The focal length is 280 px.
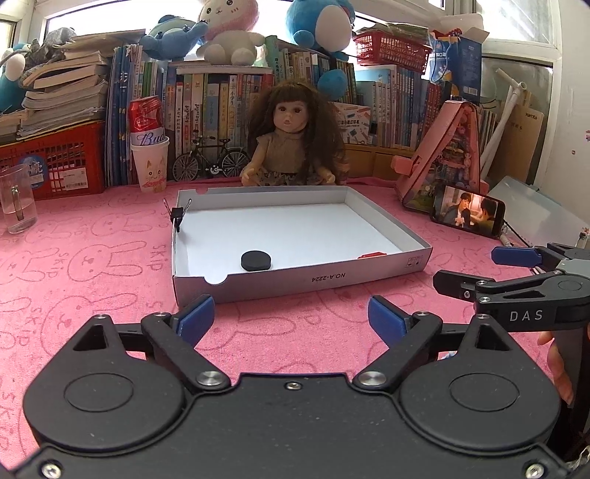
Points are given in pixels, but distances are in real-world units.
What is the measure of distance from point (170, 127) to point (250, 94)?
0.612 feet

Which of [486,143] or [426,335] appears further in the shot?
[486,143]

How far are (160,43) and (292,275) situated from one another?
1.842ft

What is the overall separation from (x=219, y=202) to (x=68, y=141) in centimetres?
36.1

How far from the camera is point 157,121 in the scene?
421 millimetres

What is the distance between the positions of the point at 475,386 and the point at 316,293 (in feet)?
0.750

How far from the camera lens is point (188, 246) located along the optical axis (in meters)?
0.320

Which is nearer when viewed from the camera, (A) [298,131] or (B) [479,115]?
(A) [298,131]

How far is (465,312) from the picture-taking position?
0.864ft

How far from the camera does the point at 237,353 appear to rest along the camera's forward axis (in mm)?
199

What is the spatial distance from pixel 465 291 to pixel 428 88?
724mm

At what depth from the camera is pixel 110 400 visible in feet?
0.140

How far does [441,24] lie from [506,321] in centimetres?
103.9

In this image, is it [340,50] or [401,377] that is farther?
[340,50]

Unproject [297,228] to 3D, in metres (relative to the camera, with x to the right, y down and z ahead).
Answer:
(0.005, -0.005, 0.397)

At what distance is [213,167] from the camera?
0.564m

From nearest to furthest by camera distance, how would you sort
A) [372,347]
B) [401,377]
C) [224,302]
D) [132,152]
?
[401,377] → [372,347] → [224,302] → [132,152]

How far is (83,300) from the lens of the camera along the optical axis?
8.30 inches

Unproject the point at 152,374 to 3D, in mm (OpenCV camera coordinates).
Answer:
(-35, 36, 56)

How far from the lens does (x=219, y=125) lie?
56.0 centimetres

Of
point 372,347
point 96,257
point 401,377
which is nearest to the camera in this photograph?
point 401,377

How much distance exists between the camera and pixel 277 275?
248 mm

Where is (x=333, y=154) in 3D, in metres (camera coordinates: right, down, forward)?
(0.079, -0.156, 0.531)
